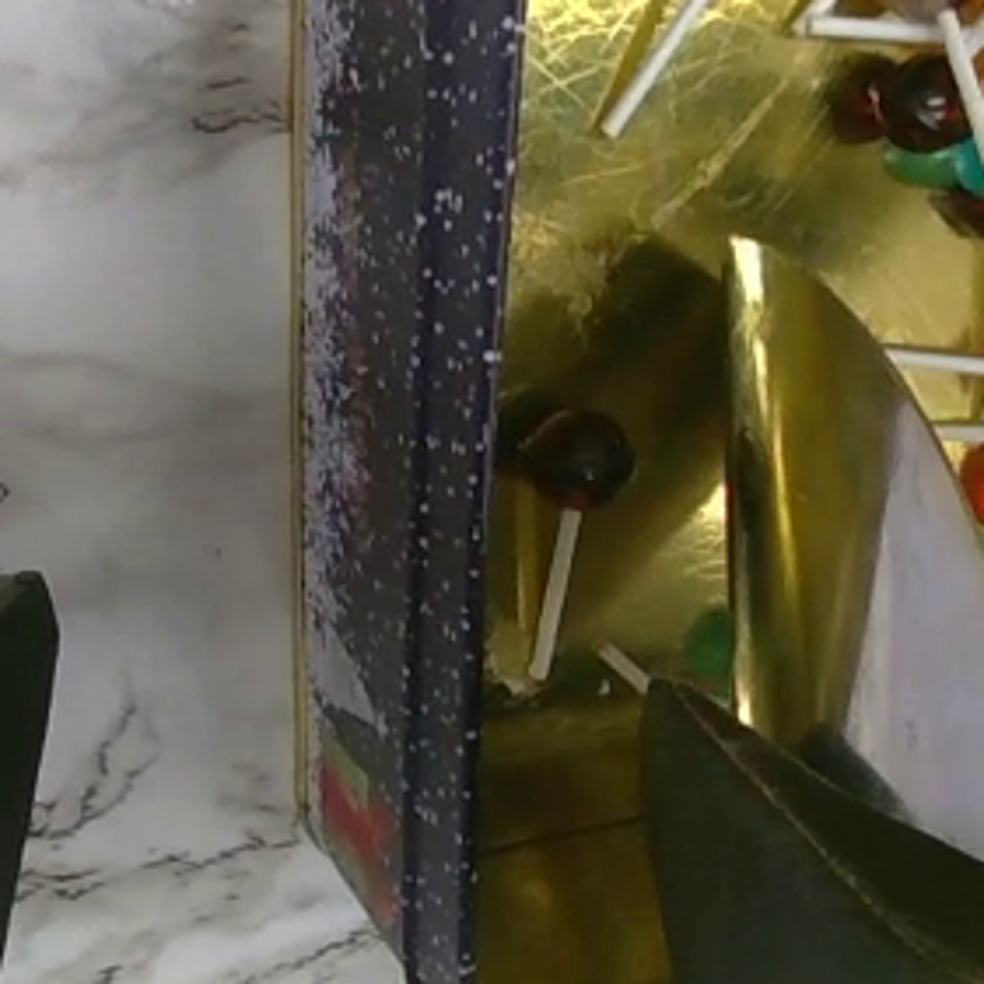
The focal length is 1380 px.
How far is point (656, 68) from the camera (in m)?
0.181
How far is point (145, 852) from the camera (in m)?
0.196
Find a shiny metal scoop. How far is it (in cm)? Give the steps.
Location: (880, 649)
Edges: (737, 655), (983, 553)
Span in the image = sqrt((983 - 737)^2 + (655 - 553)^2) = 266 px
True span ≈ 3.1 cm
Distance from the camera = focal length * true span / span in the image = 1380 * 3.1 / 266 = 16.1 cm
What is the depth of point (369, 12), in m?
0.144
